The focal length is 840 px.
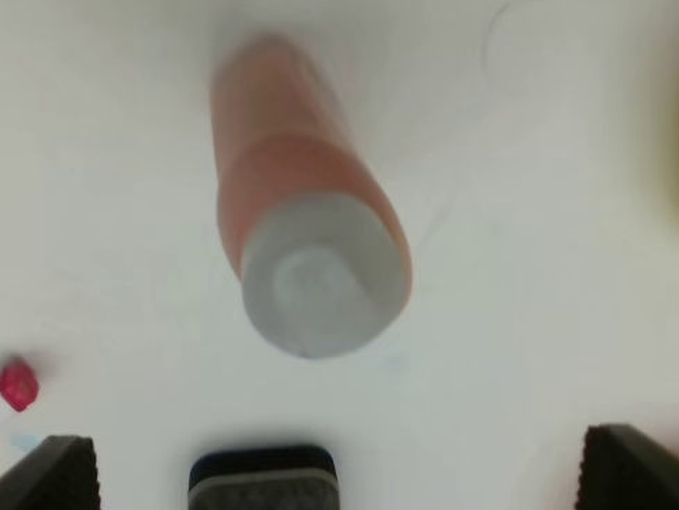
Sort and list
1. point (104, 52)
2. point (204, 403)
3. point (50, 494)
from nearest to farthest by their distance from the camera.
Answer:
point (50, 494)
point (104, 52)
point (204, 403)

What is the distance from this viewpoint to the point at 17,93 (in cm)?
20.6

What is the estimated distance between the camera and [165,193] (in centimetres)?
22.3

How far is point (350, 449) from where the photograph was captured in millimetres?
270

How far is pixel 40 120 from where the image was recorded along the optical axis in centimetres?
20.9

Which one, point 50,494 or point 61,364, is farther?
point 61,364

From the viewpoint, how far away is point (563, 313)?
25.9cm

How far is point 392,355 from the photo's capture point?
0.256 m

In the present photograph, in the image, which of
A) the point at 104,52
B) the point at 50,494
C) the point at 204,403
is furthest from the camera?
the point at 204,403

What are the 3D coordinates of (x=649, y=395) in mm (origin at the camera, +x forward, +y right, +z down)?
(279, 101, 46)

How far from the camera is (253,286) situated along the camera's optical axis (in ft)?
0.403

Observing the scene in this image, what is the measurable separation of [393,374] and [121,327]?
8.3 centimetres

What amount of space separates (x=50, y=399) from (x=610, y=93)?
0.179 meters

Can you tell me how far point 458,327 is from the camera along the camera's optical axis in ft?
0.838

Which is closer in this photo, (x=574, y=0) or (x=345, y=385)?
(x=574, y=0)

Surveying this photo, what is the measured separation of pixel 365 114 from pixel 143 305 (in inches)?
3.21

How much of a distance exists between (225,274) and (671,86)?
13.2cm

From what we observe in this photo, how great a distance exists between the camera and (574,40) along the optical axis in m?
0.221

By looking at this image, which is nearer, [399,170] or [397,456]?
[399,170]

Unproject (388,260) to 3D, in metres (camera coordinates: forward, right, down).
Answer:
(0.125, 0.007, 0.001)

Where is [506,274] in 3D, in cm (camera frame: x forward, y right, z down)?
(25.0, 4.9, 0.6)

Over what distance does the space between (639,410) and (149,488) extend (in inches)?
6.32

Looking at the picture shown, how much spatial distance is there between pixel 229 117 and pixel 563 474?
18.0 cm
